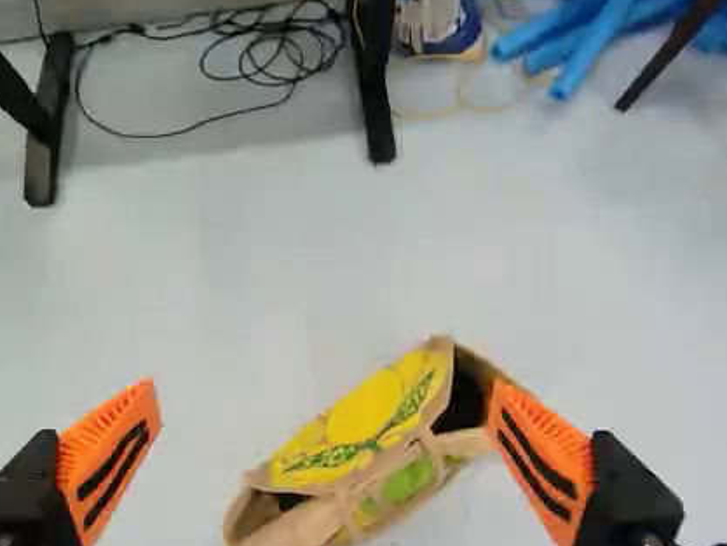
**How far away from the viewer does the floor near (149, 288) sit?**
939 millimeters

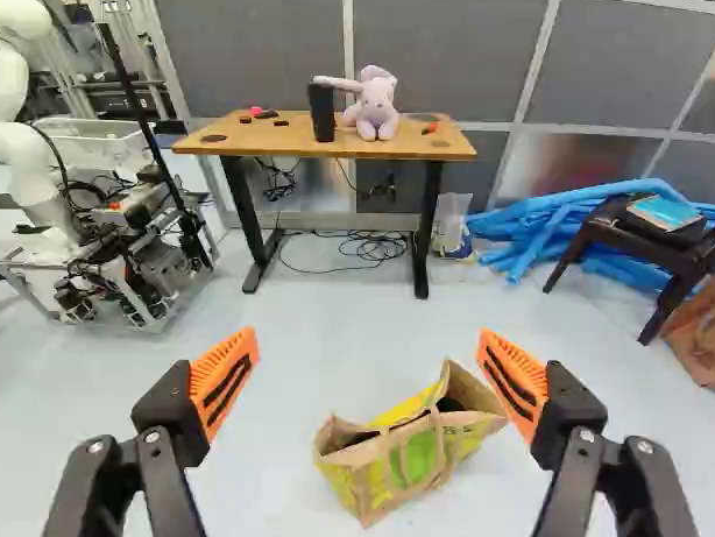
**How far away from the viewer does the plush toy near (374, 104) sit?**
999 millimeters

